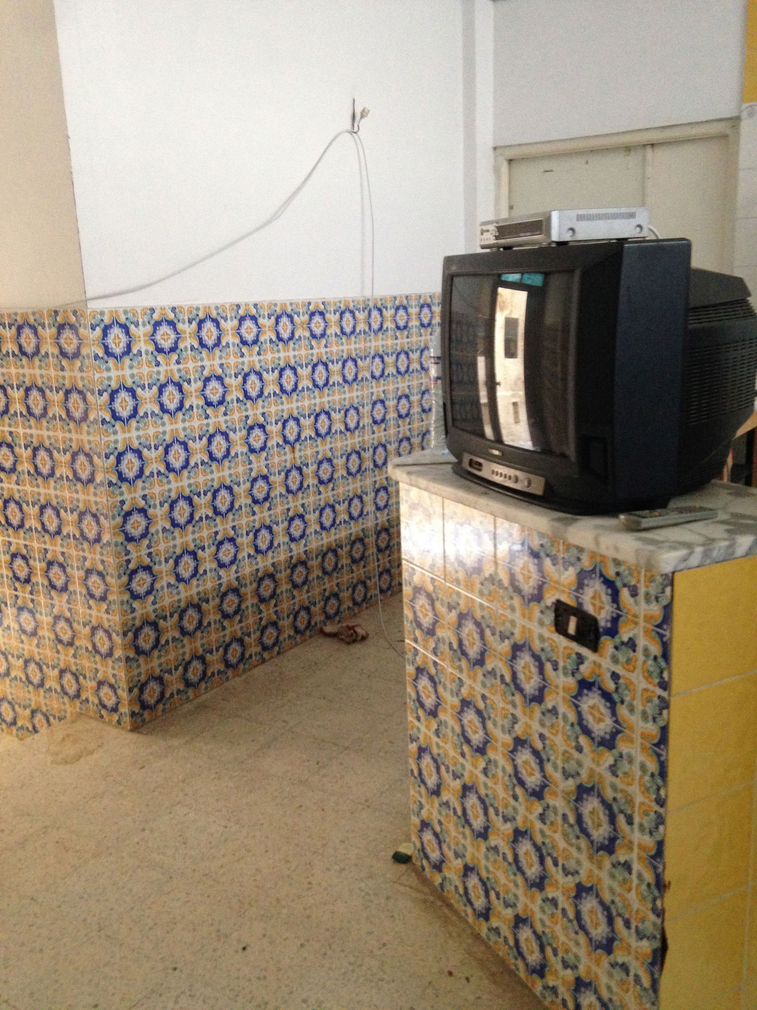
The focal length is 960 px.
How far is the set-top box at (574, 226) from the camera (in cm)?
196.8
